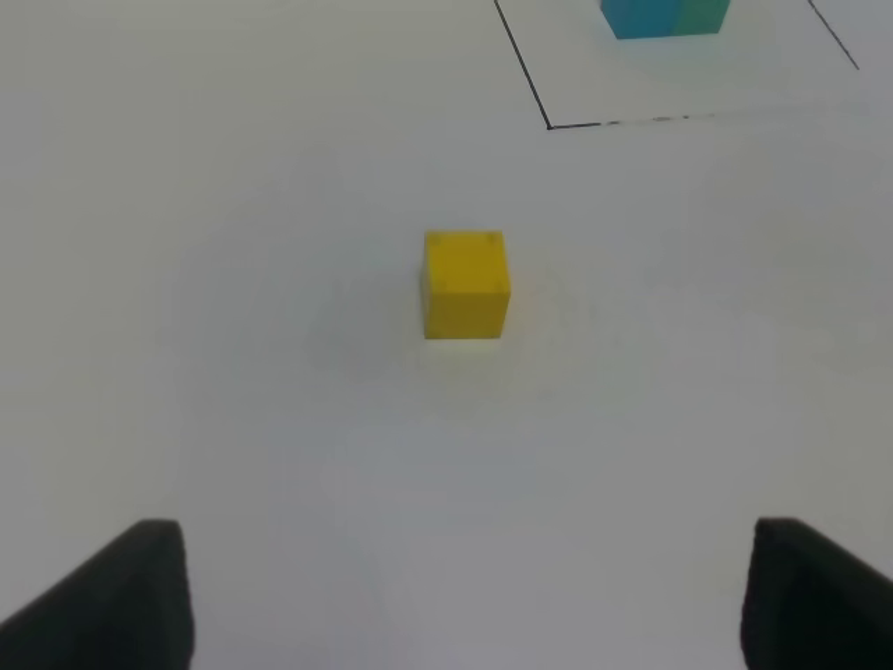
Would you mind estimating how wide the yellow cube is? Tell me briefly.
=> Edge to edge, the yellow cube spans 43 millimetres.
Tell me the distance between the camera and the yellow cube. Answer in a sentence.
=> The yellow cube appears at a camera distance of 412 millimetres.
